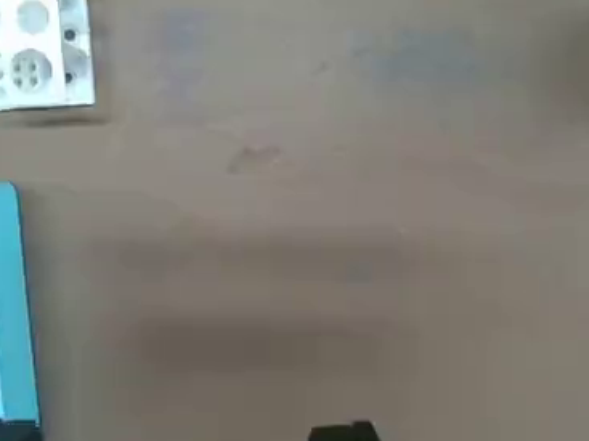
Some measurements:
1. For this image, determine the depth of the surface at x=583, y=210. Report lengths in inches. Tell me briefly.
Roughly 22.6 inches from the viewpoint.
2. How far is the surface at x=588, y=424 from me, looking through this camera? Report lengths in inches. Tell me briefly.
23.9 inches or so.
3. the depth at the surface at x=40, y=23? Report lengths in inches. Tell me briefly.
Looks like 16.5 inches.
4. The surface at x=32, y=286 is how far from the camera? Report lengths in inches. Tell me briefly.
Looks like 21.1 inches.
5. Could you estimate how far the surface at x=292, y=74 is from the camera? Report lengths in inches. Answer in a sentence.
I'd estimate 20.9 inches.
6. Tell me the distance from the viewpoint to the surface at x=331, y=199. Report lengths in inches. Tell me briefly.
About 21.7 inches.
